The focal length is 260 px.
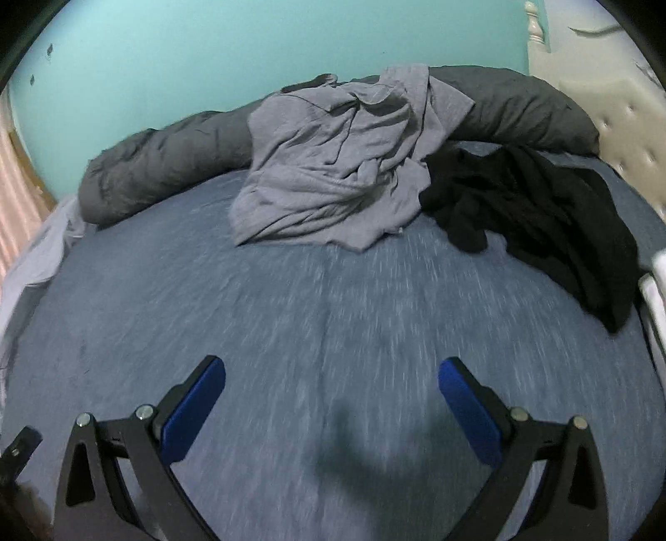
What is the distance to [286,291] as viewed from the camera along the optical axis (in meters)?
0.314

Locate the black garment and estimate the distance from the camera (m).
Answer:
(541, 216), 0.242 m

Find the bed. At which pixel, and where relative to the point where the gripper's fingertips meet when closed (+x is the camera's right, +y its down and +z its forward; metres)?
(315,316), offset (-0.019, -0.004, 0.154)

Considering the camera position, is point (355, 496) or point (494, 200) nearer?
point (355, 496)

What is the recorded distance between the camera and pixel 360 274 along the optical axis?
0.311 meters

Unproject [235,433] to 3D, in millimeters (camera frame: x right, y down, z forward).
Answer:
(-94, 143, 207)

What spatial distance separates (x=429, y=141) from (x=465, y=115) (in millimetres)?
137

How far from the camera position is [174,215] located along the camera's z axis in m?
0.519

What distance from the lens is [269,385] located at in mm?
238

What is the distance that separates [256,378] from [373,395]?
119 millimetres

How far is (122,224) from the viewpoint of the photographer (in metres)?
0.598

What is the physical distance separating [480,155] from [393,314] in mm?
452

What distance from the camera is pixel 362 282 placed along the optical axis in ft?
0.992

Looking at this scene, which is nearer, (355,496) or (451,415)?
(355,496)

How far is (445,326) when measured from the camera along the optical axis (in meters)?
0.246

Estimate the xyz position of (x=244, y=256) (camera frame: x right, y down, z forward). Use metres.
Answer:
(-0.134, -0.046, 0.373)

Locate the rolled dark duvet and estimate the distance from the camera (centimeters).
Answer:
(158, 167), 52.5 centimeters

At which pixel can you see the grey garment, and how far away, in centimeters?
(336, 167), 38.3 centimeters

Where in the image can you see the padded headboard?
[616, 100]

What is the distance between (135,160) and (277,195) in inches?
22.49

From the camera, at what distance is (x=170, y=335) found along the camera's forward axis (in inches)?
11.68
